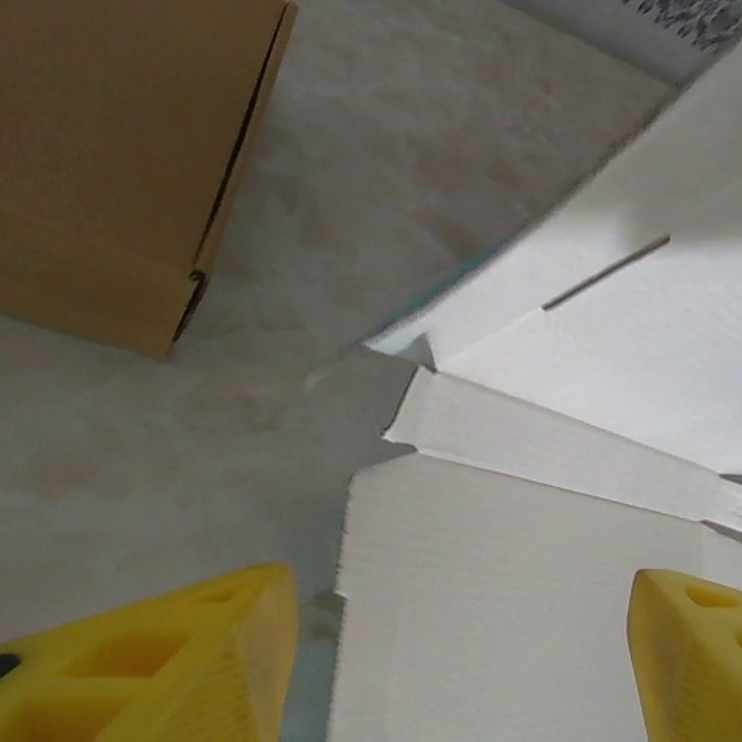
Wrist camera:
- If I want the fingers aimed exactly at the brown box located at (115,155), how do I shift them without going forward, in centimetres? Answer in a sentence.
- 11.0cm to the left and 5.1cm up should do it.
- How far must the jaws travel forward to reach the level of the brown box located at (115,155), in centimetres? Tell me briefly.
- Close to 13.0cm.
